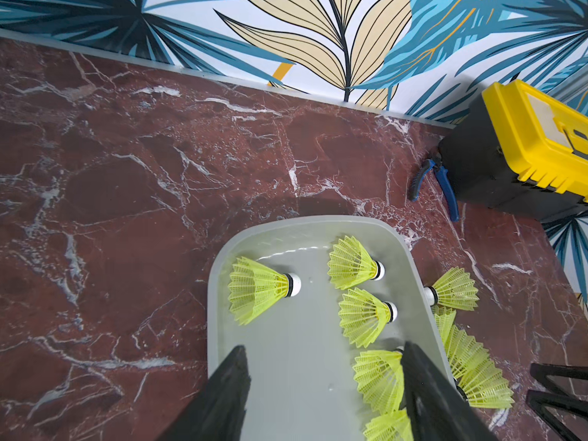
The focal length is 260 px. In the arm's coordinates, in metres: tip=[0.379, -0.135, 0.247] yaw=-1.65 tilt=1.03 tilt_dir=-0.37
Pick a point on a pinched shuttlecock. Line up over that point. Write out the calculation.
Pinched shuttlecock: pixel (365, 312)
Spot straight below the gripper: (232, 358)
Error right in the picture ≈ 0.152 m
Error up in the picture ≈ 0.047 m
Picture right, in the arm's axes = (cos(yaw), sin(yaw)) = (cos(-1.65), sin(-1.65)) = (-0.079, -0.997)
Picture up, in the arm's axes = (-sin(yaw), cos(yaw)) = (0.997, -0.079)
Move = error right * picture right + error up * picture up = 0.152 * (-0.079, -0.997) + 0.047 * (0.997, -0.079) = (0.035, -0.155) m
Goal = tip + move = (0.379, -0.135) + (0.035, -0.155) = (0.414, -0.290) m
Distance to move = sqrt(0.035^2 + (-0.155)^2) = 0.159 m
Lined up already (within 0.02 m)? 0.159 >= 0.02, so no
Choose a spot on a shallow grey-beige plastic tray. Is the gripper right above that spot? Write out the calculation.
Shallow grey-beige plastic tray: pixel (304, 403)
Spot straight below the gripper: (232, 358)
Error right in the picture ≈ 0.082 m
Error up in the picture ≈ -0.042 m
Picture right, in the arm's axes = (cos(yaw), sin(yaw)) = (cos(-1.65), sin(-1.65)) = (-0.079, -0.997)
Picture up, in the arm's axes = (-sin(yaw), cos(yaw)) = (0.997, -0.079)
Move = error right * picture right + error up * picture up = 0.082 * (-0.079, -0.997) + (-0.042) * (0.997, -0.079) = (-0.048, -0.078) m
Goal = tip + move = (0.379, -0.135) + (-0.048, -0.078) = (0.331, -0.213) m
Distance to move = sqrt((-0.048)^2 + (-0.078)^2) = 0.092 m
Lined up (within 0.02 m)? 0.092 >= 0.02, so no
